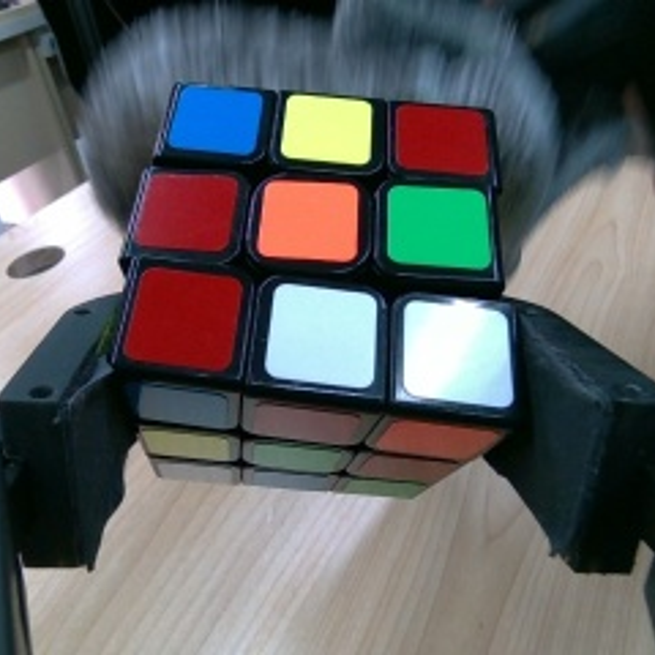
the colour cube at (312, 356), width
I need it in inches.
Looks like 2.2 inches.
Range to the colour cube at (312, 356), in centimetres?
Depth: 8.2 centimetres.
